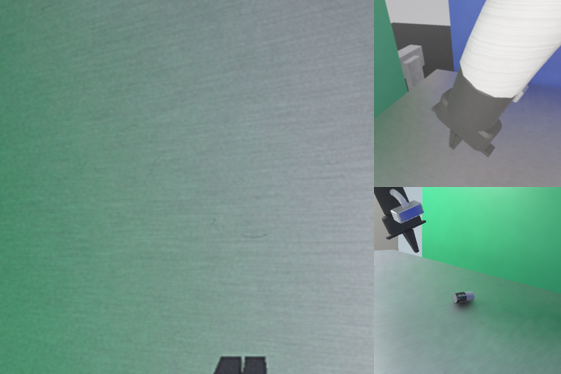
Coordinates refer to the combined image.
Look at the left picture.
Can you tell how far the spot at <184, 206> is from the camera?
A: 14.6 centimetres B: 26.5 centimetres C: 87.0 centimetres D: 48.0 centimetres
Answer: B: 26.5 centimetres
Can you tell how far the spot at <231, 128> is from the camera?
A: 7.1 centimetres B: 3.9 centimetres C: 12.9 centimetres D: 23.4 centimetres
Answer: D: 23.4 centimetres
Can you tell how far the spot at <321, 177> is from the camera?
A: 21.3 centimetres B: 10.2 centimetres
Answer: A: 21.3 centimetres
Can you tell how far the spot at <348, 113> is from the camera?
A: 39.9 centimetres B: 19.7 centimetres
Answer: B: 19.7 centimetres
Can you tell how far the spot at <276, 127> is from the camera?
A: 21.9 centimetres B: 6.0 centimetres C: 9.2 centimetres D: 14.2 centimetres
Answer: A: 21.9 centimetres
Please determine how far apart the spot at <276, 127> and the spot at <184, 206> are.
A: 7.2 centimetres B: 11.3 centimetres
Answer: A: 7.2 centimetres
